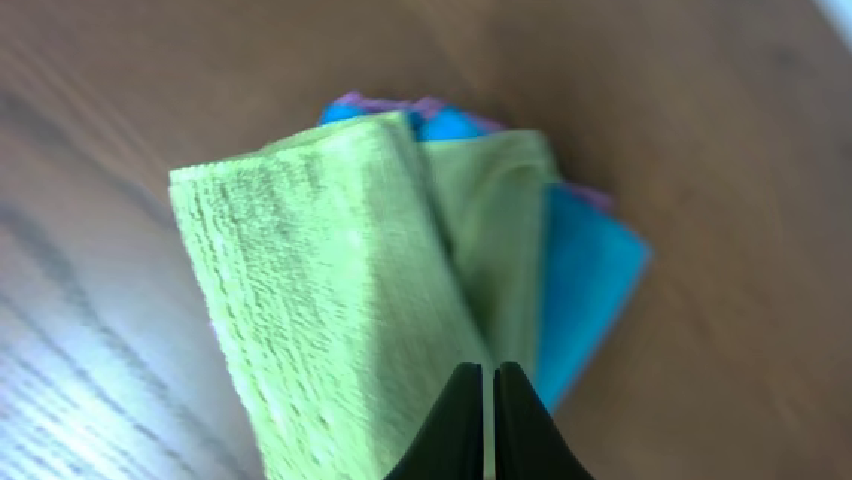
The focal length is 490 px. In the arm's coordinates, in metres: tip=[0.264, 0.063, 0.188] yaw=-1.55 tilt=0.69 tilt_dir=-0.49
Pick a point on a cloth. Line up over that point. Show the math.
Cloth: pixel (373, 273)
Spot straight below the gripper: (387, 336)
Error right in the image ≈ -0.007 m
Error up in the image ≈ 0.022 m
Image right, in the arm's axes = (cos(yaw), sin(yaw)) = (cos(-1.55), sin(-1.55)) = (0.021, -1.000)
Image up, in the arm's axes = (-sin(yaw), cos(yaw)) = (1.000, 0.021)
Move = error right × image right + error up × image up = -0.007 × (0.021, -1.000) + 0.022 × (1.000, 0.021) = (0.022, 0.007) m
New position = tip + move = (0.264, 0.063) + (0.022, 0.007) = (0.286, 0.070) m
Distance to move = √(0.022² + 0.007²) = 0.023 m
Lined up before moving (within 0.02 m)? 0.023 ≥ 0.02, so no
